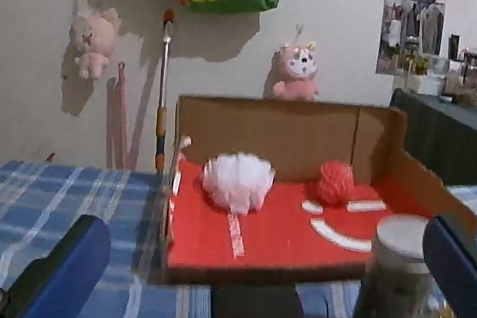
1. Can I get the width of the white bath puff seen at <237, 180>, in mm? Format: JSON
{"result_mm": 93}
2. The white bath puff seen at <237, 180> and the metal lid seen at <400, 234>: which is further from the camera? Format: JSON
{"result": "white bath puff"}
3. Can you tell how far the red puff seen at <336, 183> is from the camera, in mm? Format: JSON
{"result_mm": 536}
